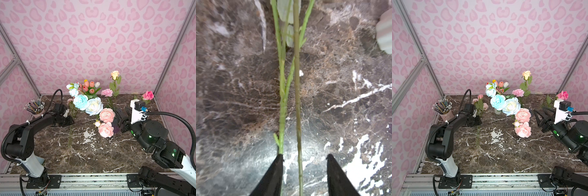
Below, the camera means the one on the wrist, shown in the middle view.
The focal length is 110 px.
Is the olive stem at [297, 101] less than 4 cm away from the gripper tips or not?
No
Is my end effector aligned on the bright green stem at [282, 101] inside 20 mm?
No
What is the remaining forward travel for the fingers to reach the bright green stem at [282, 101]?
4.5 cm
